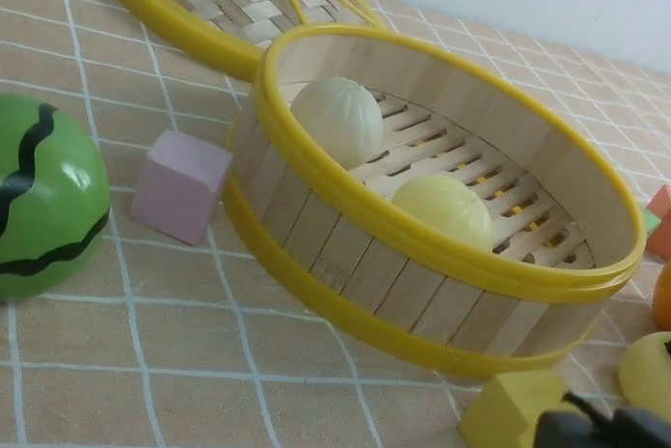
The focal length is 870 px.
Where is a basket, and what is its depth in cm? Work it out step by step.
Location: (475, 312)
Edges: (245, 107), (604, 303)
Size in pixels = sqrt((604 - 245)**2 + (303 - 107)**2) = 409 px
True size ~ 19.3 cm
Distance from the camera = focal length * true size / size in pixels = 870 * 19.3 / 409 = 41.1 cm
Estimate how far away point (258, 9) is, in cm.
58.5
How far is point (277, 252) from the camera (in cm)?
41.0
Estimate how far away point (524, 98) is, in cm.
53.8
